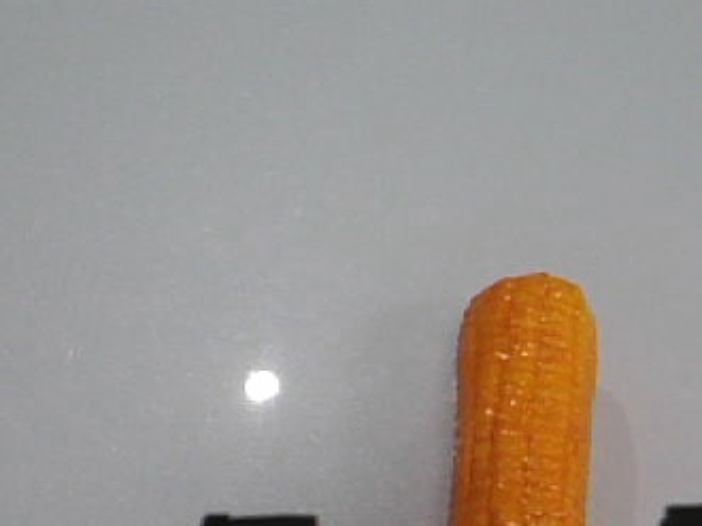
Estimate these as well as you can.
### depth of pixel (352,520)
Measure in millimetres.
Approx. 328 millimetres.

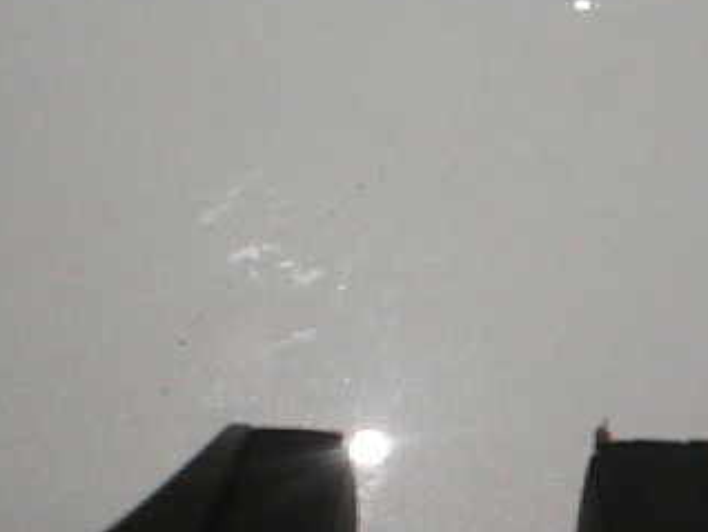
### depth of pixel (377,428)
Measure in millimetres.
Approx. 374 millimetres.

